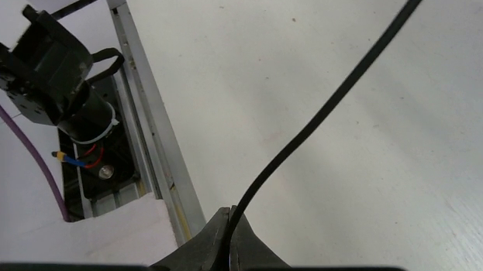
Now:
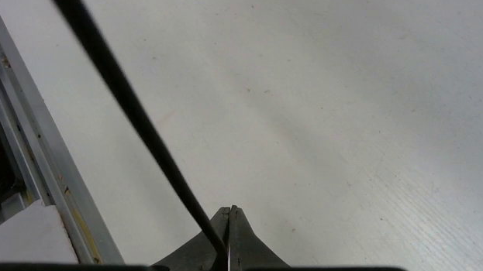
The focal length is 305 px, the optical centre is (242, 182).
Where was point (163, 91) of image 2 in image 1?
[272, 111]
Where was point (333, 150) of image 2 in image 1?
[440, 196]
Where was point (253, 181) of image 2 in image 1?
[354, 212]
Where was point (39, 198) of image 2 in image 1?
[151, 191]
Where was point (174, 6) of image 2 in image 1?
[290, 30]
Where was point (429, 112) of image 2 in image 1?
out of view
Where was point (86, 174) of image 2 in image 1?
[194, 176]
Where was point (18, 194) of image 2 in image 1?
[134, 184]
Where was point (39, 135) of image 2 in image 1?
[153, 133]
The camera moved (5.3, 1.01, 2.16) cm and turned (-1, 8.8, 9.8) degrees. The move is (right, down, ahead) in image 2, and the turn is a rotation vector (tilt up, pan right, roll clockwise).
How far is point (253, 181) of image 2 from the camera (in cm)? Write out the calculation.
Match in image 1: (354, 212)
Lens distortion: small
With the camera's turn undone = (354, 212) rotated by (1, -8.8, -9.8) degrees = (306, 191)
Shift in x = 306 - 253 = 53 px
Pixels from centre = 306 - 242 = 64 px
Depth = (focal length · move right - pixels from centre · move ahead) / shift = (305 · 5.3 - 64 · 2.16) / 53 = (1616.5 - 138.24) / 53 = 1478.26 / 53 = 27.9 cm
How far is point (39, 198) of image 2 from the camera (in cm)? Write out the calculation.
Match in image 1: (151, 191)
Lens distortion: small
With the camera's turn undone = (151, 191) rotated by (1, -8.8, -9.8) degrees = (100, 206)
Shift in x = 100 - 39 = 61 px
Pixels from centre = 100 - 242 = -142 px
Depth = (focal length · move right - pixels from centre · move ahead) / shift = (305 · 5.3 - (-142) · 2.16) / 61 = (1616.5 - (-306.72)) / 61 = 1923.22 / 61 = 31.5 cm
